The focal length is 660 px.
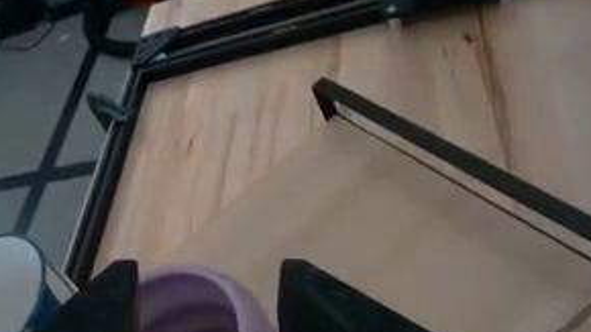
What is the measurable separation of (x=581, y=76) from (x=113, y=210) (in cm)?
46.2

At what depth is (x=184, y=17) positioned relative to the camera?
92.5 centimetres

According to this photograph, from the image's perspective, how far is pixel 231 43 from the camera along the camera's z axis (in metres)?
0.828

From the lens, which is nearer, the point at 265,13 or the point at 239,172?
the point at 239,172

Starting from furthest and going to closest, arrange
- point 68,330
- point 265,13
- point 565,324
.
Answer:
point 265,13
point 565,324
point 68,330

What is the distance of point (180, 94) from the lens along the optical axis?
2.654 feet

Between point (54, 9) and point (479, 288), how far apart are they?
10.570 feet

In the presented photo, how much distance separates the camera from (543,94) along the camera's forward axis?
629mm

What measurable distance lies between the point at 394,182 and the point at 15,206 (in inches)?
83.29

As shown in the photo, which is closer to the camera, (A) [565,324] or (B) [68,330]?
(B) [68,330]

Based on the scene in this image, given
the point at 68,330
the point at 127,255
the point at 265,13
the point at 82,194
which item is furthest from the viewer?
the point at 82,194

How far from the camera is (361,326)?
8.2cm

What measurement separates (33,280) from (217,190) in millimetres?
376

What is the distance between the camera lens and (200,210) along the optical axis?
658 millimetres

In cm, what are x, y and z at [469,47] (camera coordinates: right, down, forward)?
(16.6, -11.6, 70.0)

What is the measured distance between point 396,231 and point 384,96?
321 millimetres

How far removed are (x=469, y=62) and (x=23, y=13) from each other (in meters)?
2.977

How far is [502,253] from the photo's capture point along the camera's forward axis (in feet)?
1.178

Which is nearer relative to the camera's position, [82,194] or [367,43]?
[367,43]

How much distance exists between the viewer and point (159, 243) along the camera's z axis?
643 mm

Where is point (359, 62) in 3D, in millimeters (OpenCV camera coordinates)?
(65, -111, 740)

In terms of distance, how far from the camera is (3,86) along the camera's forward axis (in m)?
2.898

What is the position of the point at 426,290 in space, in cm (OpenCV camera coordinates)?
(6.5, 6.4, 35.7)
